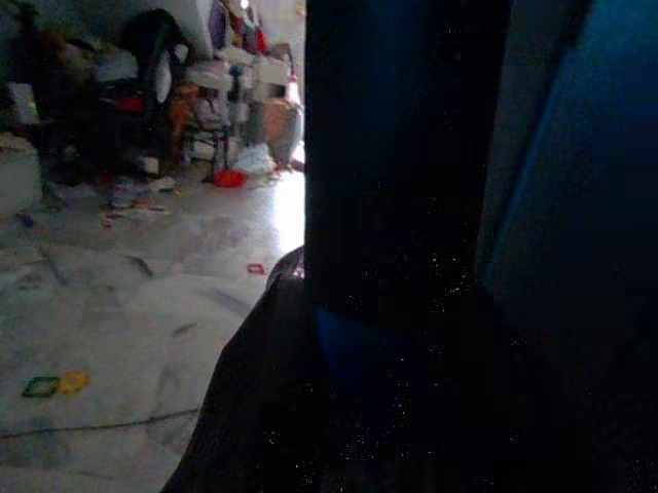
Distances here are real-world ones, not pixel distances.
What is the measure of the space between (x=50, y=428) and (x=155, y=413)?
22.0cm

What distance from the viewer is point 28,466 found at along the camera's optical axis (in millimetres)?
869

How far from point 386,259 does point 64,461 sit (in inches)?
43.64

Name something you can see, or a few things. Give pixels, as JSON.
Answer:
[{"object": "dark blue upright pole", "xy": [401, 154]}]

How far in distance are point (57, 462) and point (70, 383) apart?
0.24 m

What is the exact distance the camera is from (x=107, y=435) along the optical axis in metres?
0.96

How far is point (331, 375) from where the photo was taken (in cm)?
6.4

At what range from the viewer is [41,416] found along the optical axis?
0.98m

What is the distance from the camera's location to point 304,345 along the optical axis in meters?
0.06

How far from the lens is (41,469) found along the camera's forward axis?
2.841ft

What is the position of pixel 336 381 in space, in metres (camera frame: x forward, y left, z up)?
(0.065, -0.001, -0.022)

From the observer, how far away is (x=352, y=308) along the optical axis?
61mm

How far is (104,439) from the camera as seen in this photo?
948 mm

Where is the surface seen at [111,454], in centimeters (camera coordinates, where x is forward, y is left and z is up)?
(91.8, 48.3, -46.6)
